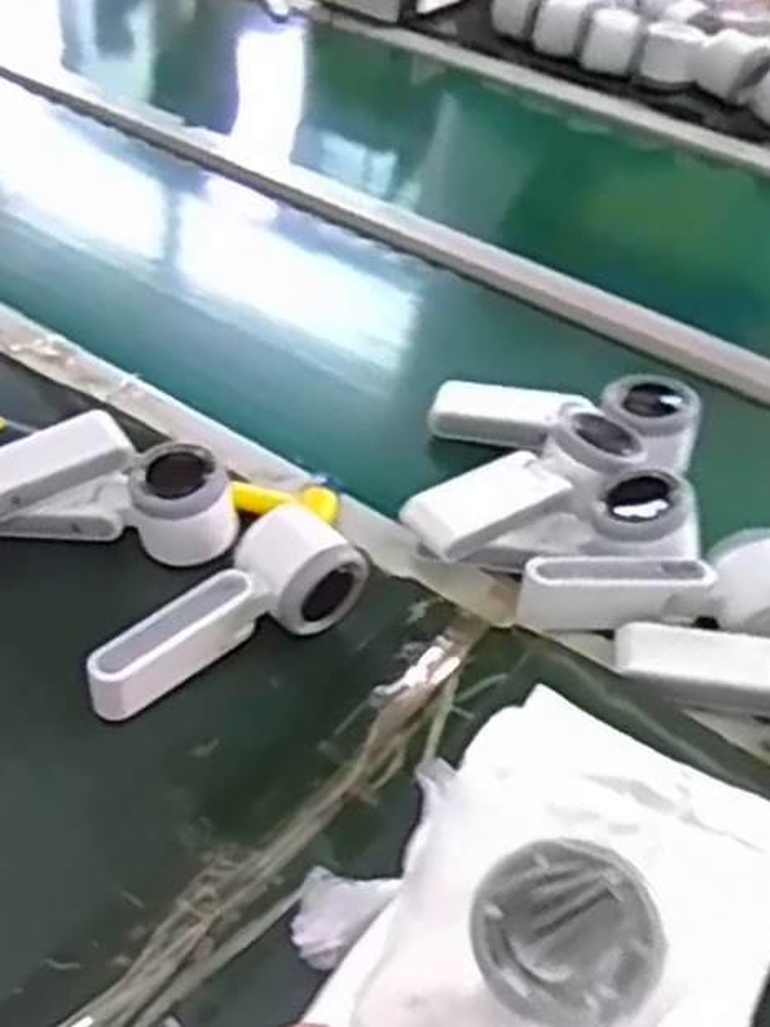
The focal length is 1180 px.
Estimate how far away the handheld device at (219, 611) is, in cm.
64.8
